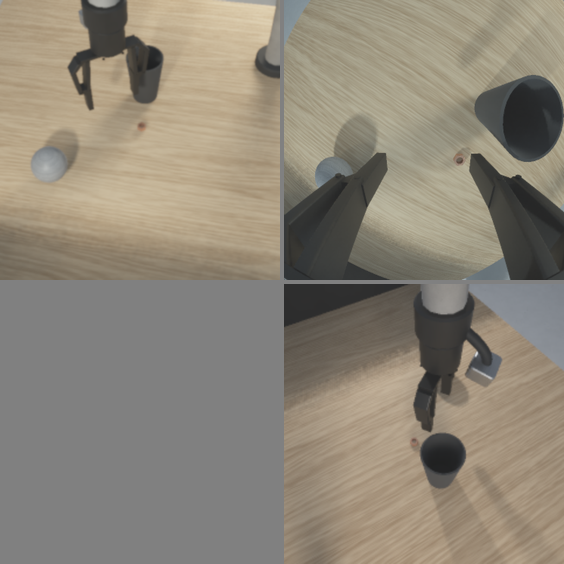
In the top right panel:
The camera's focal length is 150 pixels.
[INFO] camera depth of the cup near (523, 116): 16 cm
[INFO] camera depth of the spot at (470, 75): 19 cm
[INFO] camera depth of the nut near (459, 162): 22 cm
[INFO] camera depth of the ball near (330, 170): 18 cm
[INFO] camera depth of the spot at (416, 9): 16 cm
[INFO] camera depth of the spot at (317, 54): 19 cm
